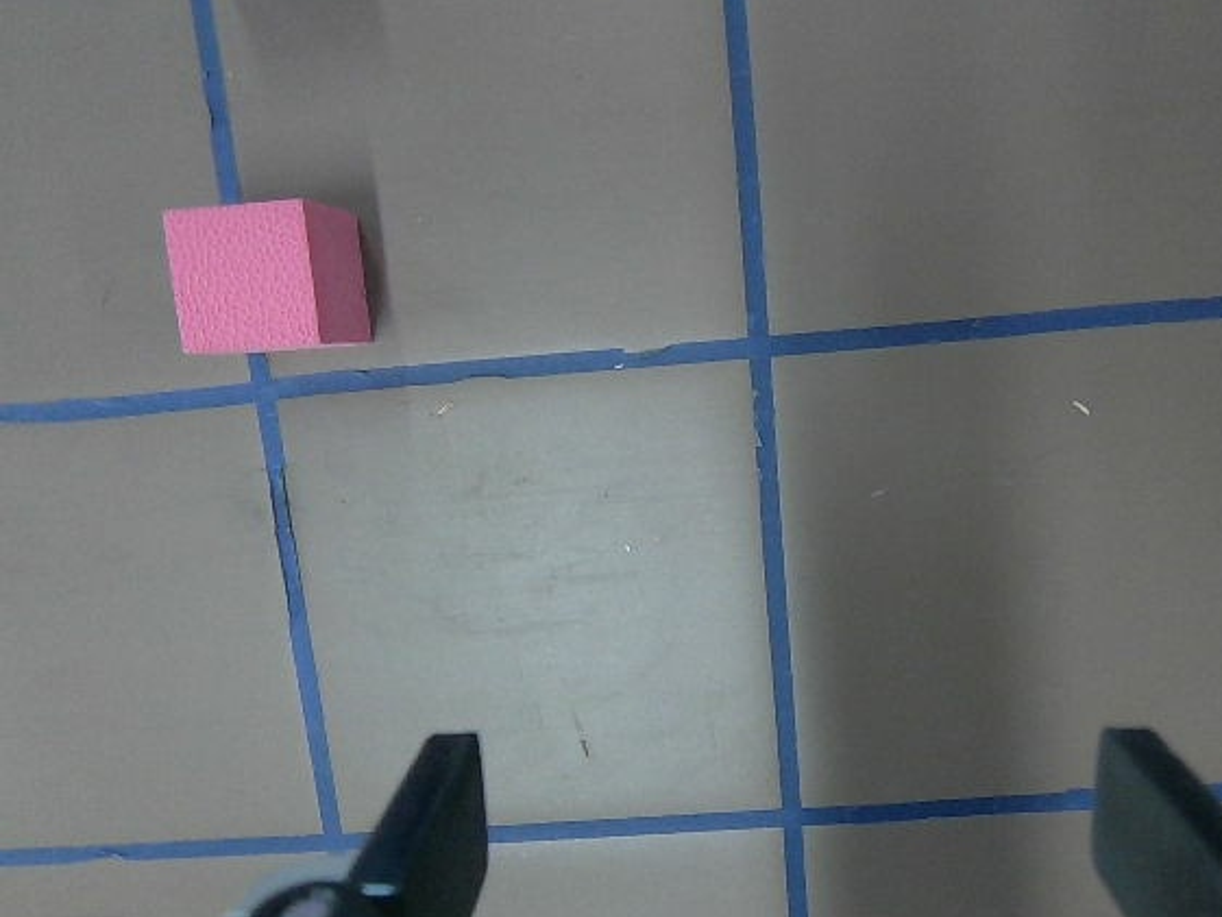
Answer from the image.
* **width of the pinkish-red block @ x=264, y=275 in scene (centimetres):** 8.0
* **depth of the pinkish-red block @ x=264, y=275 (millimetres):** 425
